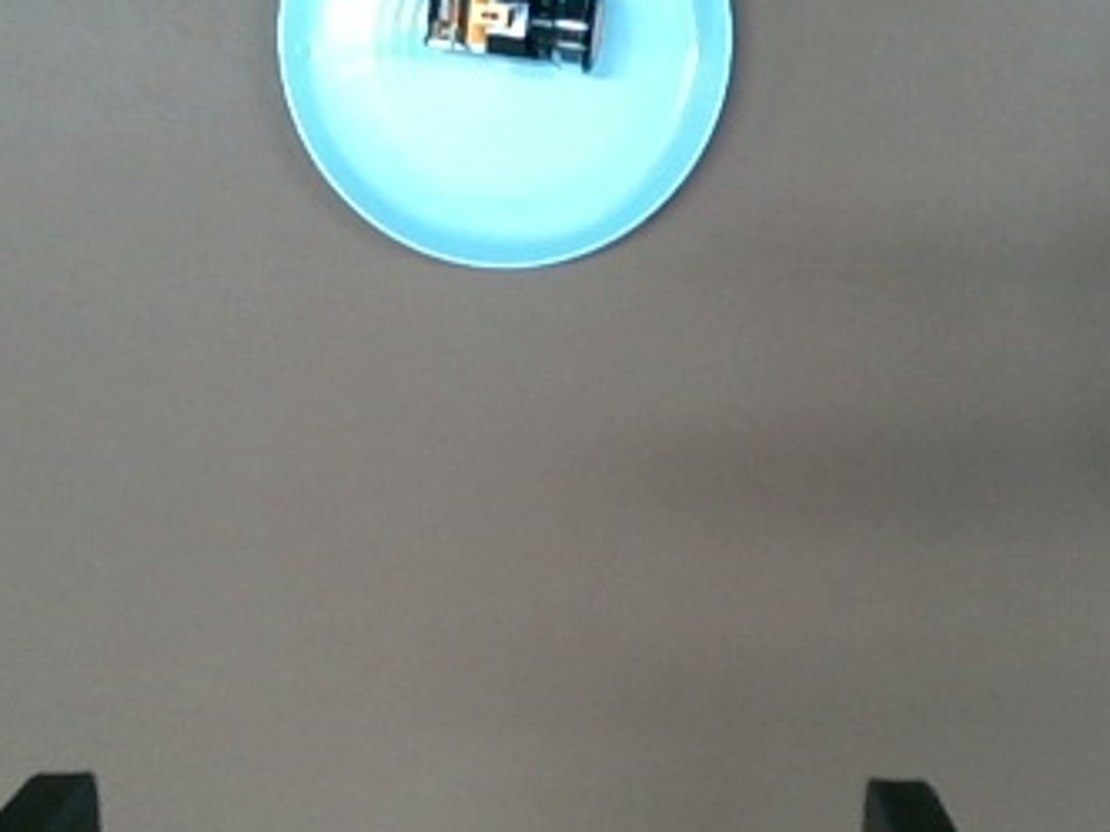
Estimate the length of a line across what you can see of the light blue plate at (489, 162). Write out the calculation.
Actual span ≈ 18.5 cm
Edge pixels: (279, 35), (730, 35)
Span in pixels = 730 - 279 = 451 px
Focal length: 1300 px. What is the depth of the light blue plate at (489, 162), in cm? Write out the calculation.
Distance = focal length * actual span / span in pixels = 1300 * 18.5 / 451 = 53.3 cm
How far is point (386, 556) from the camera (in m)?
0.592
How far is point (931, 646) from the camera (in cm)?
59.8
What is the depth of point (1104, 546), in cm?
58.8
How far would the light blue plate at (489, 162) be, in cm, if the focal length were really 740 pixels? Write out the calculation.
Distance = focal length * actual span / span in pixels = 740 * 18.5 / 451 = 30.4 cm
